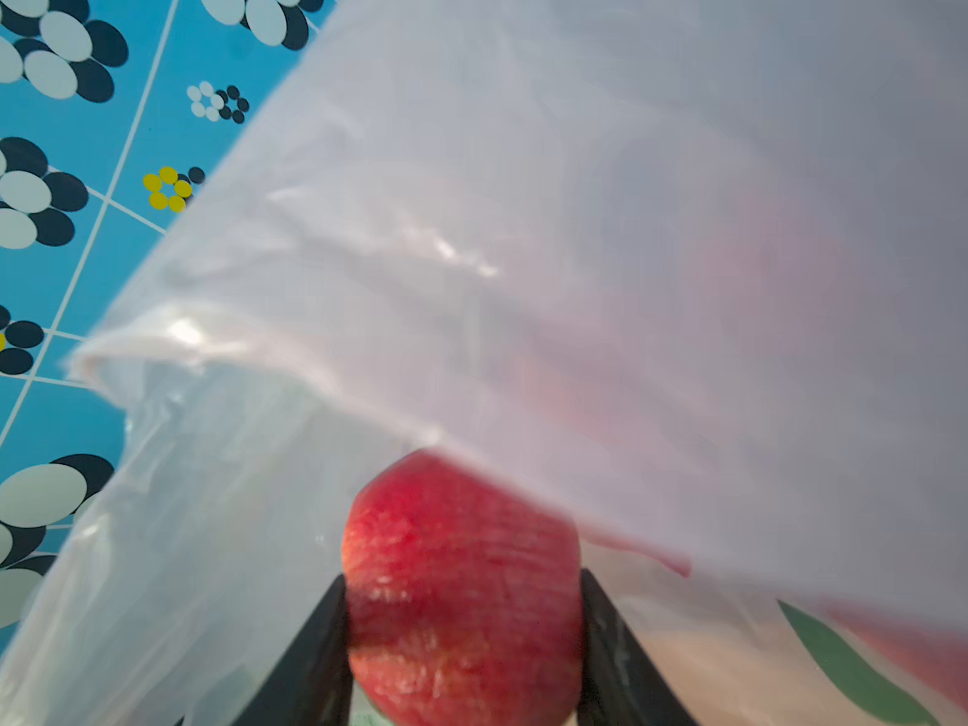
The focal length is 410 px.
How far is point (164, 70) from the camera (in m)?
0.440
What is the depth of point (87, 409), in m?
0.487
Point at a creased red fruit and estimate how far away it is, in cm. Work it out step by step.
Pixel: (462, 566)
Endpoints: (347, 595), (580, 595)
Size in pixels = 580 − 347 = 233 px
True size ≈ 4.5 cm
Depth = focal length × true size / size in pixels = 410 × 4.5 / 233 = 7.9 cm
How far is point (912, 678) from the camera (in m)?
0.113
